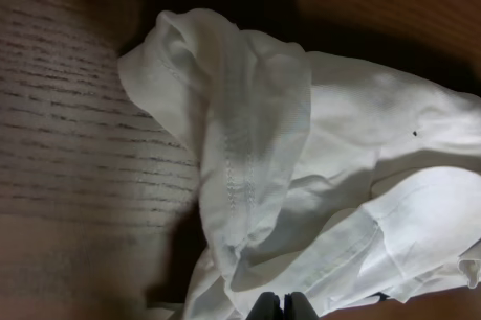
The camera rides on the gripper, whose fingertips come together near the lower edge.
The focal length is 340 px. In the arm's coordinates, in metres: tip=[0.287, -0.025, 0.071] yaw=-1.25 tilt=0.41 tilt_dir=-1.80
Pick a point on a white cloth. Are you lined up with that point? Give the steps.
White cloth: pixel (361, 179)
Going straight down, the gripper lands at: (241, 213)
Gap right in the image ≈ 0.061 m
Gap up in the image ≈ -0.009 m (as if seen from straight overhead; perspective puts the point's pixel above the landing spot)
Image right, in the arm's axes = (cos(yaw), sin(yaw)) = (cos(-1.25), sin(-1.25)) = (0.315, -0.949)
Image up, in the arm's axes = (-sin(yaw), cos(yaw)) = (0.949, 0.315)
Move = gap right × image right + gap up × image up = 0.061 × (0.315, -0.949) + (-0.009) × (0.949, 0.315) = (0.011, -0.061) m
Goal = tip + move = (0.287, -0.025) + (0.011, -0.061) = (0.298, -0.086) m
Distance to move = √(0.011² + (-0.061)²) = 0.062 m
Lined up (within 0.02 m)? 0.062 ≥ 0.02, so no
